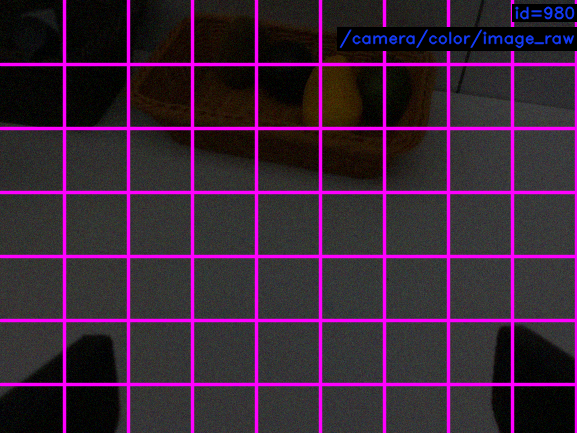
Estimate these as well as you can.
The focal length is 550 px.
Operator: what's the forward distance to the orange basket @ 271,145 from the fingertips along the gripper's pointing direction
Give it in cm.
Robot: Roughly 43.9 cm.
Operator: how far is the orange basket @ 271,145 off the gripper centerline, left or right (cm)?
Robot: For the orange basket @ 271,145: 0.8 cm left.
